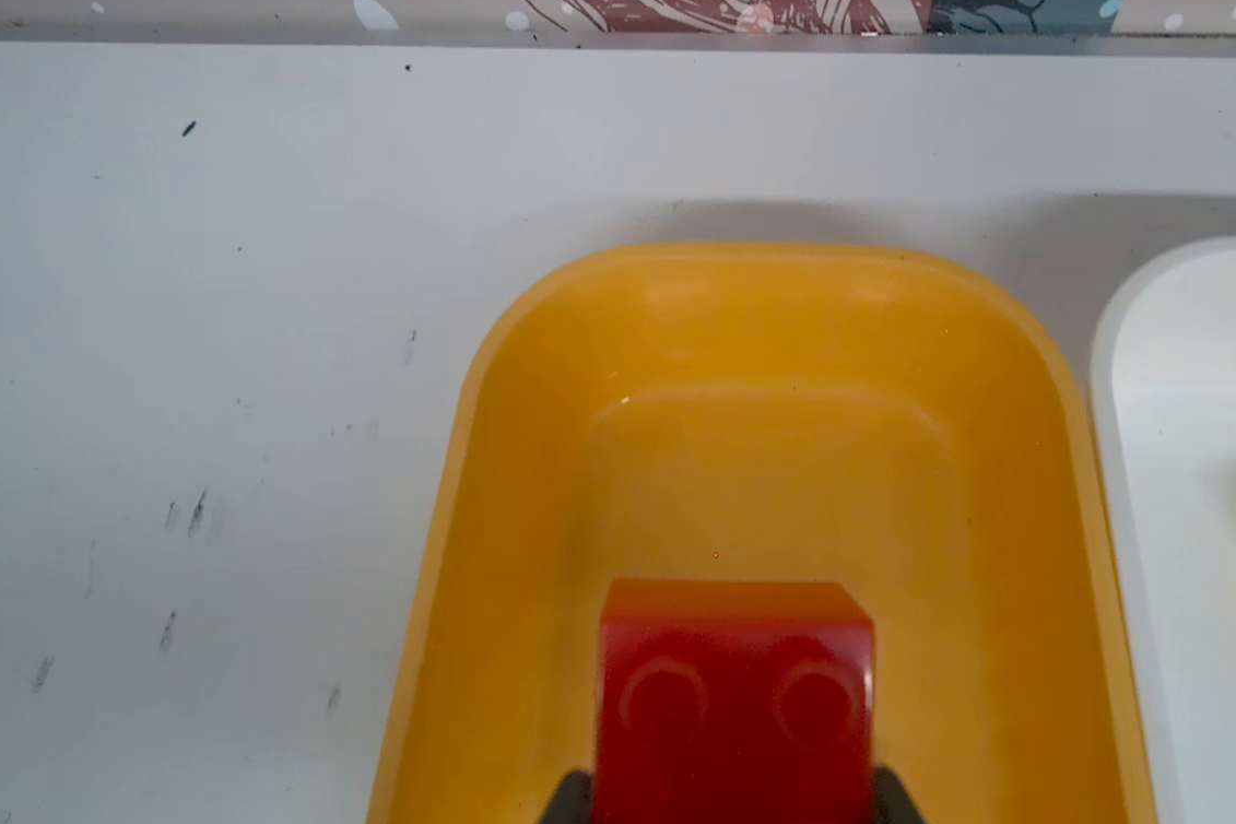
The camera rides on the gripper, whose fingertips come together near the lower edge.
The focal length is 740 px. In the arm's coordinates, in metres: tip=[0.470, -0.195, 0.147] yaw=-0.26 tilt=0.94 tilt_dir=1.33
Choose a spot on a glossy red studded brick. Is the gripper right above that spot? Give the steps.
Glossy red studded brick: at (733, 765)
Where the gripper would land: (724, 799)
Gap right in the picture ≈ 0.001 m
Gap up in the picture ≈ 0.003 m
Picture right, in the arm's axes = (cos(yaw), sin(yaw)) = (cos(-0.26), sin(-0.26)) = (0.966, -0.257)
Picture up, in the arm's axes = (-sin(yaw), cos(yaw)) = (0.257, 0.966)
Move = gap right * picture right + gap up * picture up = 0.001 * (0.966, -0.257) + 0.003 * (0.257, 0.966) = (0.002, 0.003) m
Goal = tip + move = (0.470, -0.195) + (0.002, 0.003) = (0.472, -0.192) m
Distance to move = sqrt(0.002^2 + 0.003^2) = 0.004 m
Lined up (within 0.02 m)? 0.004 < 0.02, so yes
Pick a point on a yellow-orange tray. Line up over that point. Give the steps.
Yellow-orange tray: at (474, 444)
Where the gripper would land: (724, 799)
Gap right in the picture ≈ -0.067 m
Gap up in the picture ≈ 0.076 m
Picture right, in the arm's axes = (cos(yaw), sin(yaw)) = (cos(-0.26), sin(-0.26)) = (0.966, -0.257)
Picture up, in the arm's axes = (-sin(yaw), cos(yaw)) = (0.257, 0.966)
Move = gap right * picture right + gap up * picture up = -0.067 * (0.966, -0.257) + 0.076 * (0.257, 0.966) = (-0.045, 0.091) m
Goal = tip + move = (0.470, -0.195) + (-0.045, 0.091) = (0.425, -0.104) m
Distance to move = sqrt((-0.045)^2 + 0.091^2) = 0.102 m
Lined up before moving (within 0.02 m)? 0.102 >= 0.02, so no
